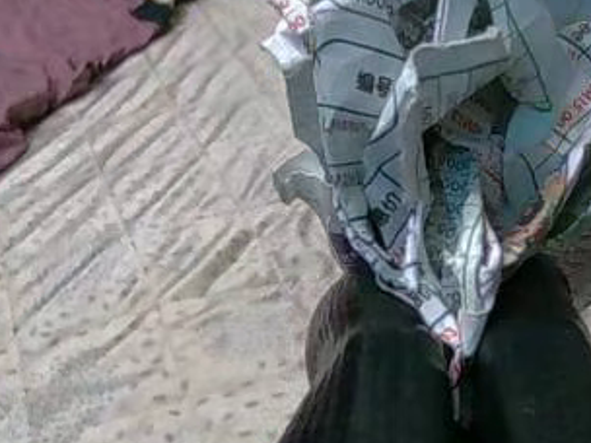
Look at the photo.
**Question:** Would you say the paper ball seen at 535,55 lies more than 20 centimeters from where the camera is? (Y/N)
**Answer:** N

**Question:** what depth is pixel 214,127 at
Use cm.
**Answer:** I'd say 81.0 centimeters.

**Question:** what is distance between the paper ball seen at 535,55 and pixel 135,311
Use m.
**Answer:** ~0.546 meters

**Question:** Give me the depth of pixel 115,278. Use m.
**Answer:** Looks like 0.640 meters.

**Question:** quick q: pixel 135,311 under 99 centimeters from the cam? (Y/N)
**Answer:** Y

